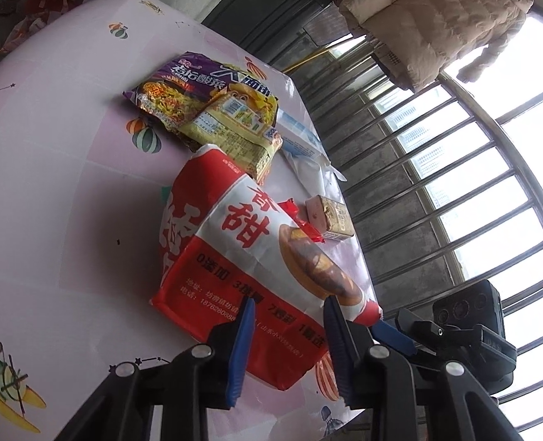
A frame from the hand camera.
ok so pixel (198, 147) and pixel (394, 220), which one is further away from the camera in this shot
pixel (394, 220)

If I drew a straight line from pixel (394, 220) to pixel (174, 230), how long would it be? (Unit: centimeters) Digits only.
107.6

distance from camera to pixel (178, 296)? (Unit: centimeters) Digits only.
12.9

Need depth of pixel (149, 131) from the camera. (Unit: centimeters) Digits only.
21.7

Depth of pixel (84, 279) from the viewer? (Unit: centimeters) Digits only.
12.2

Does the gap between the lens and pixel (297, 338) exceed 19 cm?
no

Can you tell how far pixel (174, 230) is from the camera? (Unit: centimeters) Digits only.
13.4

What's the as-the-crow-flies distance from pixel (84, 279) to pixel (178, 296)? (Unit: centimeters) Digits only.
6.4

